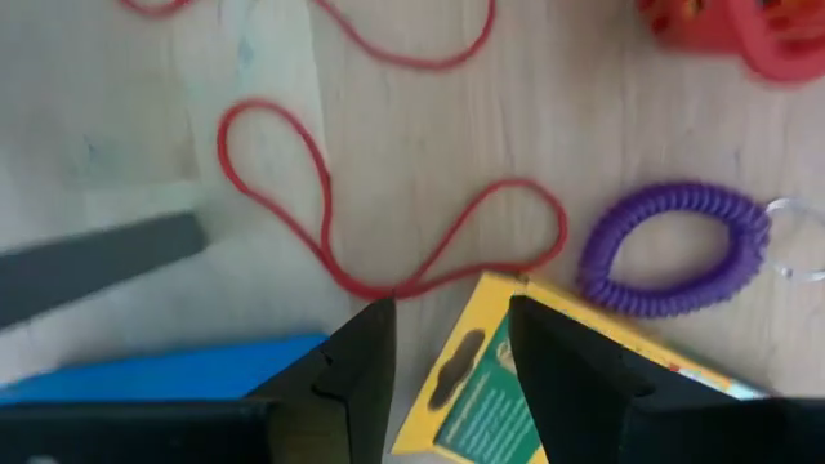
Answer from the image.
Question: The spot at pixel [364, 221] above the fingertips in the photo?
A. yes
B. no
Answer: A. yes

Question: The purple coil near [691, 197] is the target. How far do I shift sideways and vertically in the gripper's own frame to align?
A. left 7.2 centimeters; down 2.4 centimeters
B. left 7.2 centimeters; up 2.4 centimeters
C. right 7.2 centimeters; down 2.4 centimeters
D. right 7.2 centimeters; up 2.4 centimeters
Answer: D. right 7.2 centimeters; up 2.4 centimeters

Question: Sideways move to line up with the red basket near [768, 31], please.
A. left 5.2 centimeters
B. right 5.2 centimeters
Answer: B. right 5.2 centimeters

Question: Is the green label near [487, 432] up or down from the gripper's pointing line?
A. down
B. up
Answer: A. down

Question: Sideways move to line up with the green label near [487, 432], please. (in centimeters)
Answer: Right 1.7 centimeters.

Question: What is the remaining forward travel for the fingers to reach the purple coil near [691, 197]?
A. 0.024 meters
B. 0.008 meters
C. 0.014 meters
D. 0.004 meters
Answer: A. 0.024 meters

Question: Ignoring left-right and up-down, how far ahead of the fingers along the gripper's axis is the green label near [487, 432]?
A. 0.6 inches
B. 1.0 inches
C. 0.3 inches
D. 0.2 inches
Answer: B. 1.0 inches

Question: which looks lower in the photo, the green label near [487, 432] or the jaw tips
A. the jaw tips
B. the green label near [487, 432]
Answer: B. the green label near [487, 432]

